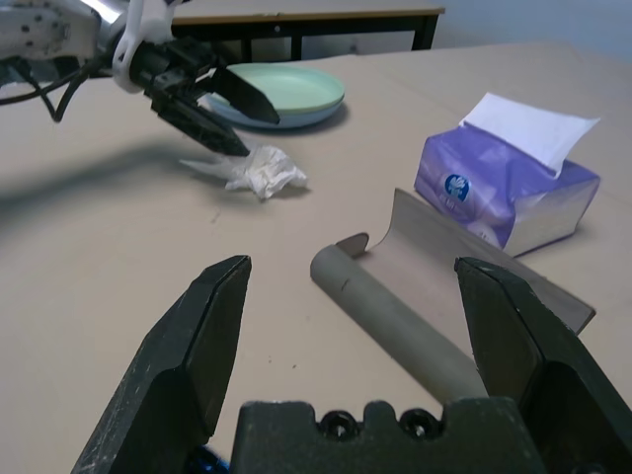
Of the point at x=406, y=278 and the point at x=571, y=301, which lies nearer to the camera? Reply in plain English.
Comparing the point at x=406, y=278 with the point at x=571, y=301, the nearer to the camera is the point at x=571, y=301.
The point at x=137, y=105 and the point at x=298, y=410: which is further from the camera? Reply in plain English.
In this photo, of the point at x=137, y=105 and the point at x=298, y=410, the more distant one is the point at x=137, y=105.
What distance is the point at x=521, y=181 from the camera at (centimeters)? No need to be exact. Reply in plain English.
From where the picture was taken, the point at x=521, y=181 is about 30cm away.
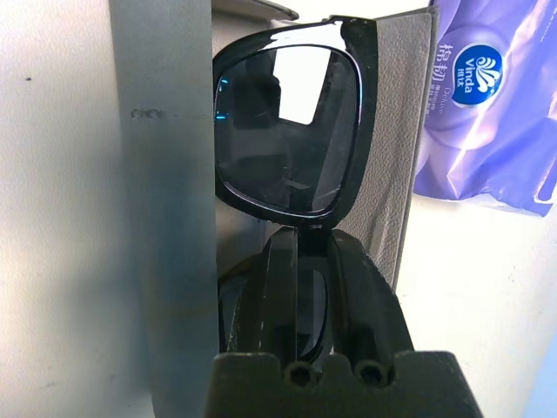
Of the point at x=299, y=161 and the point at x=279, y=338, which lies nearer to the camera? Reply in plain English.
Comparing the point at x=299, y=161 with the point at x=279, y=338, the nearer to the camera is the point at x=279, y=338.
What distance is the point at x=327, y=19 from the camera at (centimeters)? No need to be exact. Reply in plain English.
From where the picture was taken, the point at x=327, y=19 is about 10cm away.
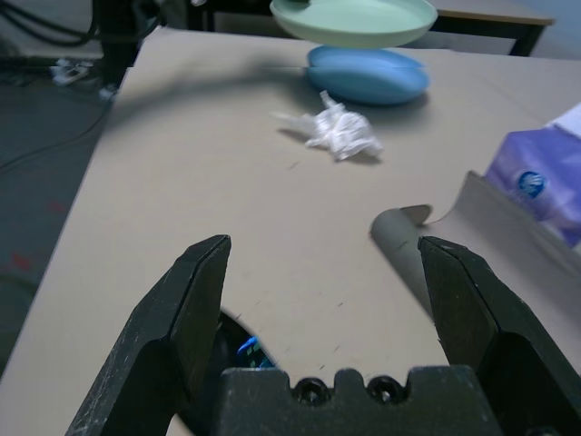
Of the point at x=204, y=138 and the point at x=391, y=350, which lies nearer to the camera? Reply in plain English.
Comparing the point at x=204, y=138 with the point at x=391, y=350, the nearer to the camera is the point at x=391, y=350.
What distance is the point at x=526, y=234 from the camera at (centimeters)? No need to be exact. Reply in plain English.
From where the picture was taken, the point at x=526, y=234 is about 24cm away.
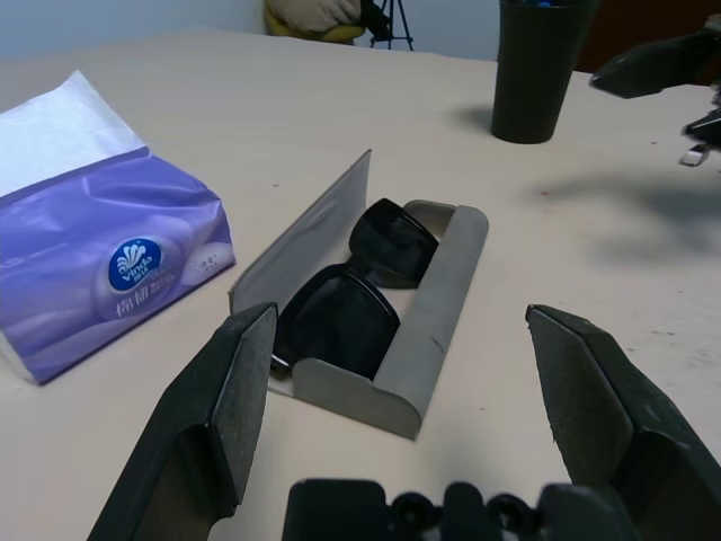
Of the point at x=532, y=245 and the point at x=123, y=114, which lies nearer to the camera? Reply in plain English.
Comparing the point at x=532, y=245 with the point at x=123, y=114, the nearer to the camera is the point at x=532, y=245.
What distance is the point at x=443, y=363 from the camera at (centimeters)? No need to be exact. Reply in plain English.
From where the picture was taken, the point at x=443, y=363 is about 19cm away.
